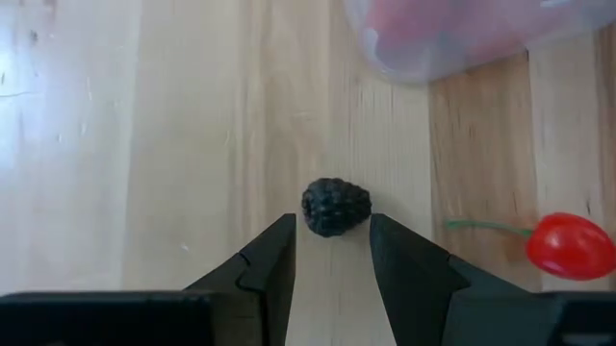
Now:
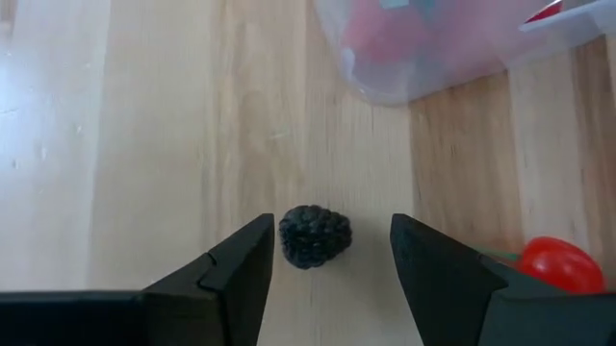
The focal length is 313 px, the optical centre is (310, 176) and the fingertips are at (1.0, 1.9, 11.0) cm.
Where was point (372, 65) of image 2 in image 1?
[395, 46]
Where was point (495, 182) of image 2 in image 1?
[511, 160]
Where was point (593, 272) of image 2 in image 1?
[606, 247]
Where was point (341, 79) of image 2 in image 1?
[363, 60]
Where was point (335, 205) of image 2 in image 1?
[356, 177]
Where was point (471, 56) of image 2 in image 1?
[490, 37]
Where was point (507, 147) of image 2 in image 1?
[525, 127]
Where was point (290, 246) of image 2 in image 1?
[312, 216]
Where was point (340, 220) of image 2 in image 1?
[361, 192]
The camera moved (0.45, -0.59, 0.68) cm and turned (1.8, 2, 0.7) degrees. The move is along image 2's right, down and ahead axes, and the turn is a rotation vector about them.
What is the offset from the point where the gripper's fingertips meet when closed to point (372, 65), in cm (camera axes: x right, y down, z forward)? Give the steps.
Same point in image 1: (395, 46)
Lens distortion: small
With the camera's turn undone = (395, 46) rotated by (-1.8, -2, -0.7) degrees = (381, 58)
Parallax in x = 381 - 372 = 9 px, too small to triangulate
Depth by eye ≈ 12.1 cm
Right of the camera = (x - centre x) · depth / focal length = (372 - 310) · 12.1 / 313 = 2.4 cm
Down from the camera = (y - centre y) · depth / focal length = (65 - 176) · 12.1 / 313 = -4.3 cm
Offset = (right, down, depth) - fingertips = (2.4, -4.3, 12.1) - (1.0, 1.9, 11.0) = (1.4, -6.2, 1.1) cm
Would the fingertips close on that exact spot? no
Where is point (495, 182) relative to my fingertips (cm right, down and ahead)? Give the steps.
Same point in image 1: (511, 160)
Lens distortion: small
With the camera's turn undone = (511, 160) rotated by (-1.8, -2, -0.7) degrees = (496, 168)
Parallax in y = 168 - 182 = -14 px
Pixels from centre = 168 - 176 = -8 px
Depth = (focal length · move down - pixels from centre · move ahead) / parallax = (313 · (-0.59) - (-8) · 0.68) / (-14) = (-184.67 - (-5.44)) / (-14) = -179.23 / (-14) = 12.8 cm
Right of the camera = (x - centre x) · depth / focal length = (495 - 310) · 12.8 / 313 = 7.6 cm
Down from the camera = (y - centre y) · depth / focal length = (182 - 176) · 12.8 / 313 = 0.2 cm
Offset = (right, down, depth) - fingertips = (7.6, 0.2, 12.8) - (1.0, 1.9, 11.0) = (6.6, -1.7, 1.8) cm
Would the fingertips close on that exact spot? no
